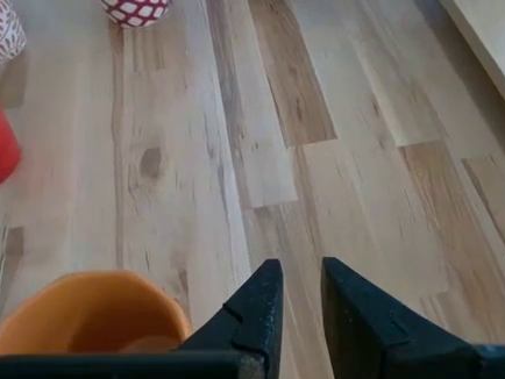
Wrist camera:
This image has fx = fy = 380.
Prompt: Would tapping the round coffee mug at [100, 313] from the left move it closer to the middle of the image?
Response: Yes

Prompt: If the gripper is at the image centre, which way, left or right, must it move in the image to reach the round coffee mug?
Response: Left

